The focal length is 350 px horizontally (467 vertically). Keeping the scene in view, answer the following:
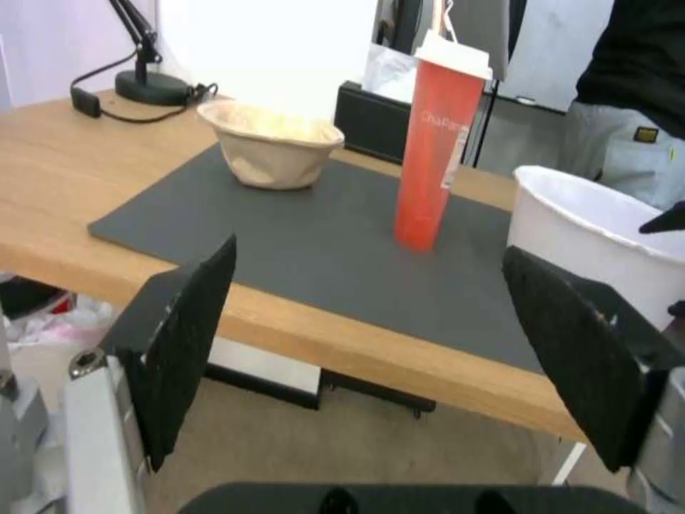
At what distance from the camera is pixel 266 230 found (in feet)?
1.345

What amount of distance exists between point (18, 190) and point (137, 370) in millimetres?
436

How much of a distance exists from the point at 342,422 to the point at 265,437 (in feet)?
0.917

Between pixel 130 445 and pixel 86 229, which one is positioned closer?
pixel 130 445

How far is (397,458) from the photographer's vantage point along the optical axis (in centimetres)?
120.1

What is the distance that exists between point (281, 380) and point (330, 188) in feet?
2.765

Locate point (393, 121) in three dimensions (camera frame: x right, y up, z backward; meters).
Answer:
(0.108, 0.213, -0.725)

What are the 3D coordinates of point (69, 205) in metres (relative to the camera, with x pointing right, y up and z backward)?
(-0.298, 0.042, -0.374)

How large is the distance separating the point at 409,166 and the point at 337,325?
19.0cm

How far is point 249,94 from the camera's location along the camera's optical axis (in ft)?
2.959

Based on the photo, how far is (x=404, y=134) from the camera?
73.2cm

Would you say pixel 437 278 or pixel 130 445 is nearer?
pixel 130 445

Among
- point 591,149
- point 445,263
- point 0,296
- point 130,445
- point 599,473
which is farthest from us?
point 599,473

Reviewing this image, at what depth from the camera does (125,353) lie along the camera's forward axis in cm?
7.5

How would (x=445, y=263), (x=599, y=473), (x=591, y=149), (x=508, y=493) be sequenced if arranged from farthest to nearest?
(x=599, y=473) → (x=591, y=149) → (x=445, y=263) → (x=508, y=493)

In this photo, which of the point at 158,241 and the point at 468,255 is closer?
the point at 158,241

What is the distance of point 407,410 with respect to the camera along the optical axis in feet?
4.497

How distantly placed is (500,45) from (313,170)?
1.578m

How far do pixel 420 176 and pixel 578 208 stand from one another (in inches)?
11.14

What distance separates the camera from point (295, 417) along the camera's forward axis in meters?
1.233

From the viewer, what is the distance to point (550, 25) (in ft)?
8.420

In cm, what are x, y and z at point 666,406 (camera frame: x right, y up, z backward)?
(6.7, -2.3, -7.1)

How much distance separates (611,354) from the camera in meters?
0.081
